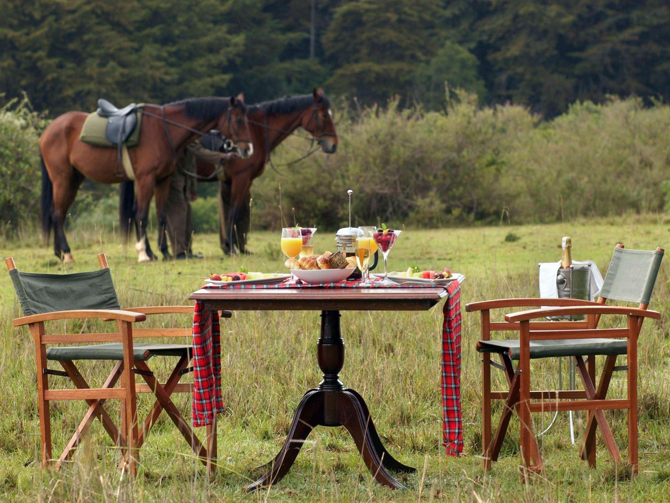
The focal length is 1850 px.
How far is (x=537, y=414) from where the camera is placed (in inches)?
379

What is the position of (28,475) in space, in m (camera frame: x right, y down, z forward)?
(-1.31, 0.95, 7.88)

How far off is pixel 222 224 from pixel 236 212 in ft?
2.37

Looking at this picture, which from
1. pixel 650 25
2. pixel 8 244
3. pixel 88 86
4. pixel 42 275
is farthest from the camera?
pixel 650 25

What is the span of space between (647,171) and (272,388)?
2770cm

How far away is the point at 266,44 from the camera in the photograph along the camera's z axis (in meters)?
71.9

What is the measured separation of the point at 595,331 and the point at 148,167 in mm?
15381

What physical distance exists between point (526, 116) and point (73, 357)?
1509 inches

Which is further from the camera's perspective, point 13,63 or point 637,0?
point 637,0

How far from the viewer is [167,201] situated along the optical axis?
76.1 ft

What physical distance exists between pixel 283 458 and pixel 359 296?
4.07ft

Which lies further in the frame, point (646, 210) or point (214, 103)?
point (646, 210)

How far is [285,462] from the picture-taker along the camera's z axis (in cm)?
752

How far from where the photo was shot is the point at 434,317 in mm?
12818

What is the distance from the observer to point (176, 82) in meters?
64.5

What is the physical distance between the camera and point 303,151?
34.9 m

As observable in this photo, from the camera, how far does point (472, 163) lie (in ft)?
115

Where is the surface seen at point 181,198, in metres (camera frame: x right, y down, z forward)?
(-1.92, -0.67, 23.23)

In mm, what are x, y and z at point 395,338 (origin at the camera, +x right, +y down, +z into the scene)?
(398, 571, 12092)

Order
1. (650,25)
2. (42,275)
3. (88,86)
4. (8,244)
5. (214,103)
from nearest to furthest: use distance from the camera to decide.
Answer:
1. (42,275)
2. (214,103)
3. (8,244)
4. (88,86)
5. (650,25)

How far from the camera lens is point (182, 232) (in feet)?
74.6

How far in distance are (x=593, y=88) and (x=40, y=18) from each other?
2495 centimetres

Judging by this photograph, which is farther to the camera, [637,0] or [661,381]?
[637,0]
